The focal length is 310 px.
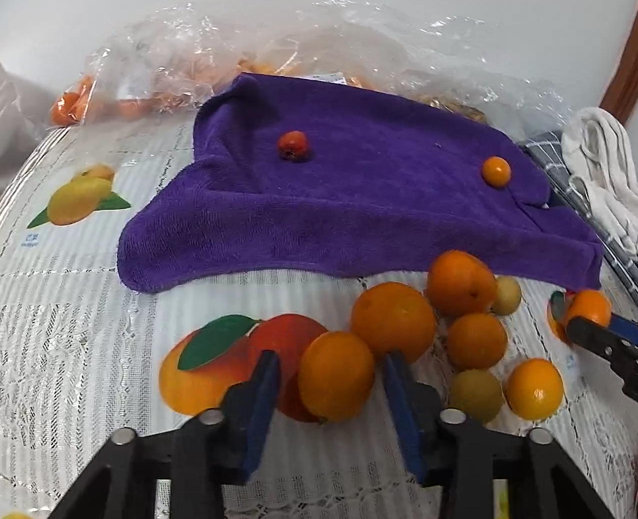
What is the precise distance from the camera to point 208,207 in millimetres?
134

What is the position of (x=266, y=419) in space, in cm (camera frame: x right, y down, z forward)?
(-1.6, 4.8, 8.2)

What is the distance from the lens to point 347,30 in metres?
0.28

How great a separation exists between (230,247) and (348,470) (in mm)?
115

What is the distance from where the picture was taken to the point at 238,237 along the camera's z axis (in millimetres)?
145

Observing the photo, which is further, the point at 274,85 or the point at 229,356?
the point at 274,85

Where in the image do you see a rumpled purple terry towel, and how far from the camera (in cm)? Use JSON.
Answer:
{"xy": [336, 213], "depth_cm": 14.7}

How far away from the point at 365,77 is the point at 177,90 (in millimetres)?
204

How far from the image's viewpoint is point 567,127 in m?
0.34

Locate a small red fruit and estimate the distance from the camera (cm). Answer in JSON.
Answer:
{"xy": [293, 146], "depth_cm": 21.2}

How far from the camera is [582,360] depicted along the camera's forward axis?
0.519 ft

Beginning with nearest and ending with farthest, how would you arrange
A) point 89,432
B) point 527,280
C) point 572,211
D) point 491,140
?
point 89,432
point 527,280
point 572,211
point 491,140

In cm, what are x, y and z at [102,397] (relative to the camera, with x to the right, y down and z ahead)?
(-9.5, 5.8, 9.9)

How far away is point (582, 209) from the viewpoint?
0.28m

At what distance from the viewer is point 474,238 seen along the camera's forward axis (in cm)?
16.8

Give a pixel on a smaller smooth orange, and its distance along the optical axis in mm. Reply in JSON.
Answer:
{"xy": [336, 376], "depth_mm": 104}

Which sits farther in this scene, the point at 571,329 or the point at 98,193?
the point at 98,193

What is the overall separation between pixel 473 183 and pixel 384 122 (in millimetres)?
114

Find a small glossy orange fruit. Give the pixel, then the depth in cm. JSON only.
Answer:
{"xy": [496, 172], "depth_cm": 26.1}

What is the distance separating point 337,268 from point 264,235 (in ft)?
0.14

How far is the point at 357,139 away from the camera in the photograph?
270mm
